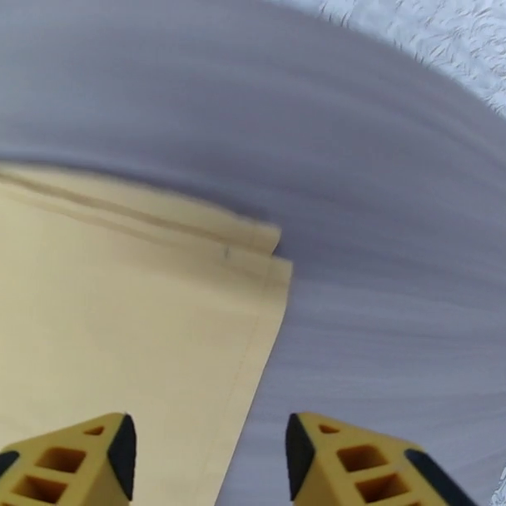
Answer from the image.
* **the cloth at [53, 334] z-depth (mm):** 187
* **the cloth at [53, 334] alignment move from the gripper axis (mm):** left 99 and down 41
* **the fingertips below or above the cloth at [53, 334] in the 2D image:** below
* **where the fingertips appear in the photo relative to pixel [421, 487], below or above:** above
